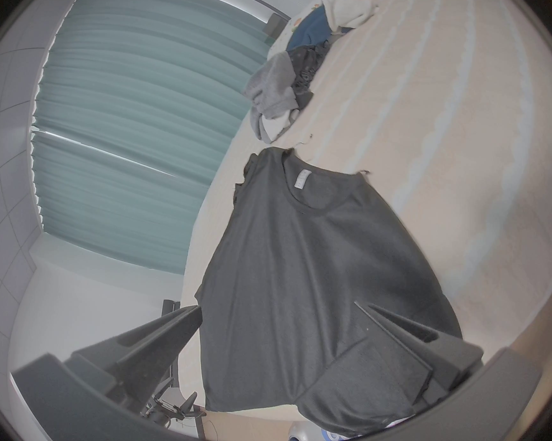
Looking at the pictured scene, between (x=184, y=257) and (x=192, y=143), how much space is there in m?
1.609

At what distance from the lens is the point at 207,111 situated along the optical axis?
1.253 m

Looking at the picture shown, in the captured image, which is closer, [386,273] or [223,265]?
[386,273]

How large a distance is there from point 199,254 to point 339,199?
814mm

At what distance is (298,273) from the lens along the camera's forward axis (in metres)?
0.197

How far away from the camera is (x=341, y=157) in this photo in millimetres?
198

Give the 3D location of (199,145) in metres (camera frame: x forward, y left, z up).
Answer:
(1.417, 0.732, 0.728)

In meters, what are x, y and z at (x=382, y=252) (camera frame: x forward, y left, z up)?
(0.121, -0.088, -0.026)

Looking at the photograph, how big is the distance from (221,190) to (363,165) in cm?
75.0

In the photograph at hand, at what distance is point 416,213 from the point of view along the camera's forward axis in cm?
10.9

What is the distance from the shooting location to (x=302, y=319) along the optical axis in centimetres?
16.3

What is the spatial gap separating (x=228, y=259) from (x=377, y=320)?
1.226 ft

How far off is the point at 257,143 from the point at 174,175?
1392 millimetres

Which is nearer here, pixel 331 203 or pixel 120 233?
pixel 331 203

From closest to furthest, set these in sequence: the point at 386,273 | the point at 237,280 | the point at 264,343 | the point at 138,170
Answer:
the point at 386,273 < the point at 264,343 < the point at 237,280 < the point at 138,170

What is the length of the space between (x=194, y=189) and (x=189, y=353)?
61.12 inches

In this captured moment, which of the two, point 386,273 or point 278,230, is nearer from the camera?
point 386,273

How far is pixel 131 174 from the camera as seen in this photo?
1.329m

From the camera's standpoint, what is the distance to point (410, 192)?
0.117 m

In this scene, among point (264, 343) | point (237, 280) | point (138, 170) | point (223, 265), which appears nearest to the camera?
point (264, 343)

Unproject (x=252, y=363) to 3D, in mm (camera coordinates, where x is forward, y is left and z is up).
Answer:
(199, 35, -218)

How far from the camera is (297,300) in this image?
18.1cm

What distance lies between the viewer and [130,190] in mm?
1416
